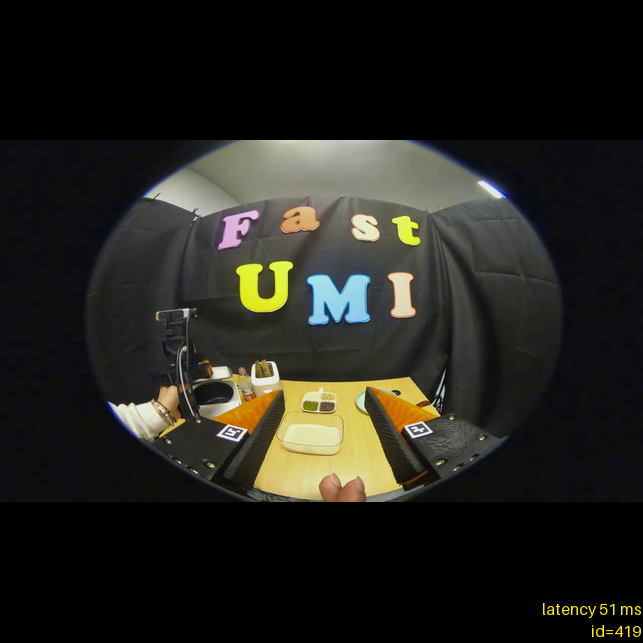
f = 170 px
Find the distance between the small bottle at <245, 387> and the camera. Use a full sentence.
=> Measured from the camera, the small bottle at <245, 387> is 59.3 cm away.
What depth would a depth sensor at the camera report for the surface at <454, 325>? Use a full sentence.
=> The distance from the camera to the surface at <454, 325> is 74.4 cm.
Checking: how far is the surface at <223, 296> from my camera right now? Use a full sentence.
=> The camera sees the surface at <223, 296> at a depth of 80.5 cm.
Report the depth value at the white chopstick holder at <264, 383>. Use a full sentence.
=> The white chopstick holder at <264, 383> appears at a camera distance of 59.7 cm.
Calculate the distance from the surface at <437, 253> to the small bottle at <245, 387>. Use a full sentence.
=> The direct distance between the surface at <437, 253> and the small bottle at <245, 387> works out to 146.5 cm.
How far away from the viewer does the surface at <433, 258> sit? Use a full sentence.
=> The surface at <433, 258> lies at roughly 83.8 cm from the camera.
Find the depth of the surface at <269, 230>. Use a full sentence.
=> The estimated depth of the surface at <269, 230> from the camera is 74.6 cm.
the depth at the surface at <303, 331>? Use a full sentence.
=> From the lens, the surface at <303, 331> is about 91.5 cm away.
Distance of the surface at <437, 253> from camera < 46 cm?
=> no
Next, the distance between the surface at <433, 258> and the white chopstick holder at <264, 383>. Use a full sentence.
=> Measured point to point, the surface at <433, 258> and the white chopstick holder at <264, 383> are 130.8 cm apart.
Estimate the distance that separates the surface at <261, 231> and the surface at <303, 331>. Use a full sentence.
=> The vector from the surface at <261, 231> to the surface at <303, 331> has a length of 72.0 cm.
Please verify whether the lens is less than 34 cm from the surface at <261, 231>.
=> no
